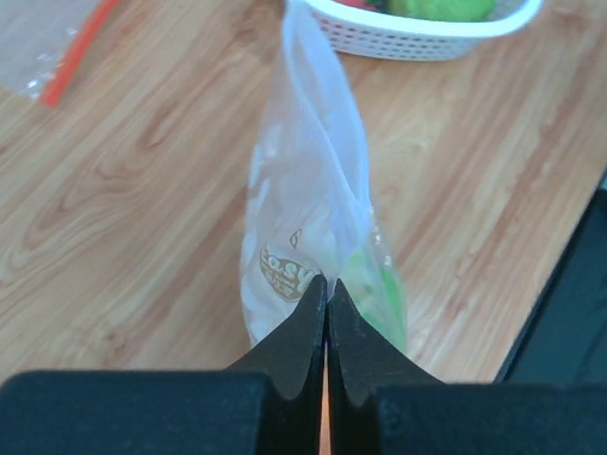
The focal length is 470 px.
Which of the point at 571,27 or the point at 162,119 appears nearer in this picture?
the point at 162,119

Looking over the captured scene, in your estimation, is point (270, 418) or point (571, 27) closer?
point (270, 418)

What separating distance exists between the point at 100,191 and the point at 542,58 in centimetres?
45.0

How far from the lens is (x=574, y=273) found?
1.381 feet

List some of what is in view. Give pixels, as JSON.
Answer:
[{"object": "bag", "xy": [304, 209]}]

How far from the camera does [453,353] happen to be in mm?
393

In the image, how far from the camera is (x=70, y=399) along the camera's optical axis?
0.108 ft

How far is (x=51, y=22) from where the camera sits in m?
0.379

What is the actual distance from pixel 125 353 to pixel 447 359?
261 mm

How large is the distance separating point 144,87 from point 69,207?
0.396 feet

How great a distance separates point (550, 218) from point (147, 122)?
0.381m

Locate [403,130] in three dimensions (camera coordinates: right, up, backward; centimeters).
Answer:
(9.4, 9.1, -43.4)

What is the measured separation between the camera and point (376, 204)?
0.414 metres

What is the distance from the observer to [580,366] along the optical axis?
0.400m

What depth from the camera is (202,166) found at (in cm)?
40.2

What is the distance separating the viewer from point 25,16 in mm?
380

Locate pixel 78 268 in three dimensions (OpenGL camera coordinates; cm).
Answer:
(-17.5, -3.2, -37.0)

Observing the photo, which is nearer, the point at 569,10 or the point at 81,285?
the point at 81,285
